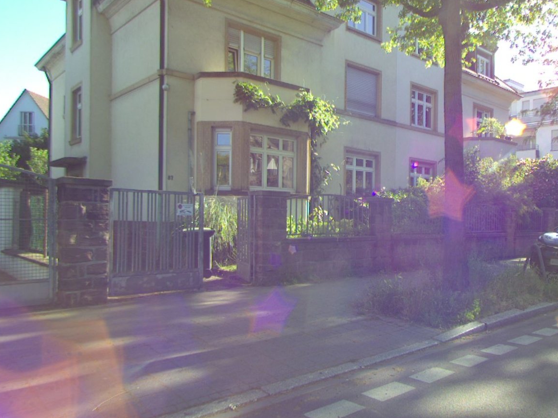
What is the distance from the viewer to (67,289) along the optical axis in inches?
283

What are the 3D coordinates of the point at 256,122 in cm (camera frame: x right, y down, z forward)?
(-60, -237, 1381)

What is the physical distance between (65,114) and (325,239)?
13.0m

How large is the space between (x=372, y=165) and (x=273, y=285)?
11.2 meters

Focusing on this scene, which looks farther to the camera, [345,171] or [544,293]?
[345,171]

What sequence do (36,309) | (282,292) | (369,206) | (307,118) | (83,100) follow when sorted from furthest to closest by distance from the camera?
(83,100), (307,118), (369,206), (282,292), (36,309)

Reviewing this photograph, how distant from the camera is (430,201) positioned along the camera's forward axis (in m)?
12.5

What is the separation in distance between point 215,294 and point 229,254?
4.01m

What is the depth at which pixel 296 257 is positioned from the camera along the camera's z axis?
9.78 metres

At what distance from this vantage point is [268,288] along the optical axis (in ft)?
28.9

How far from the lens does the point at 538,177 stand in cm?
2296

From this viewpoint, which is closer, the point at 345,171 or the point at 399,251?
the point at 399,251

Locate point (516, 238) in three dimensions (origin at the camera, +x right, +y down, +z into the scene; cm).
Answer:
(811, 97, 1561)

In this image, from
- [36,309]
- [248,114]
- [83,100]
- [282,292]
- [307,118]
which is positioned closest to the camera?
[36,309]

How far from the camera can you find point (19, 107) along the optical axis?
56519mm

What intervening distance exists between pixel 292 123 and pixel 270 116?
0.84 m

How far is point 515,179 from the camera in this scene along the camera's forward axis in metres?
20.2

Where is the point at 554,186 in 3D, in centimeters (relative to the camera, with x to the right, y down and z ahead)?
(1347, -105, 2214)

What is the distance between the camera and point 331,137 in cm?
1733

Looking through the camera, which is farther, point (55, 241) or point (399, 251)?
point (399, 251)

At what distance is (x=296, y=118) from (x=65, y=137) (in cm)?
951

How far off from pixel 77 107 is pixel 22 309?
42.2 feet

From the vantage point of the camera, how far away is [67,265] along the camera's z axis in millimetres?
7179
